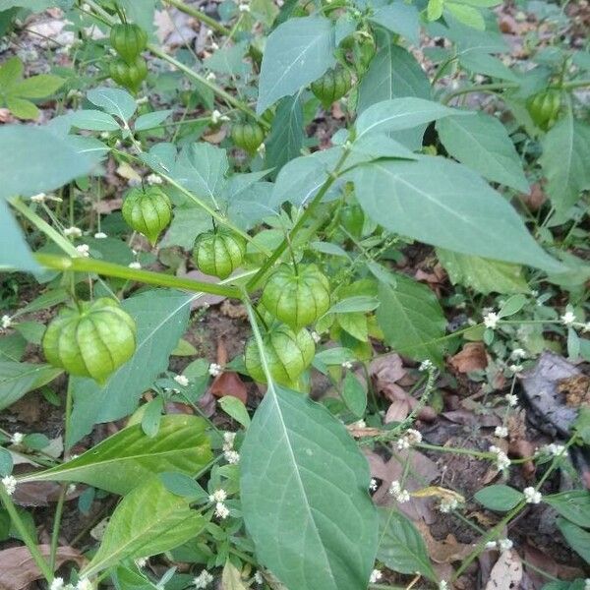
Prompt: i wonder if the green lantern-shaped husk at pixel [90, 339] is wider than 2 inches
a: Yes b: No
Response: b

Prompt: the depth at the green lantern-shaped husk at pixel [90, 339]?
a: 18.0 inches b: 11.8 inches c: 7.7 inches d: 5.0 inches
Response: b

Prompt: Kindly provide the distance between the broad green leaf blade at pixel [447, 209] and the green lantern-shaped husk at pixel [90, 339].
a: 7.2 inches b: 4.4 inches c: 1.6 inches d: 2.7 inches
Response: b

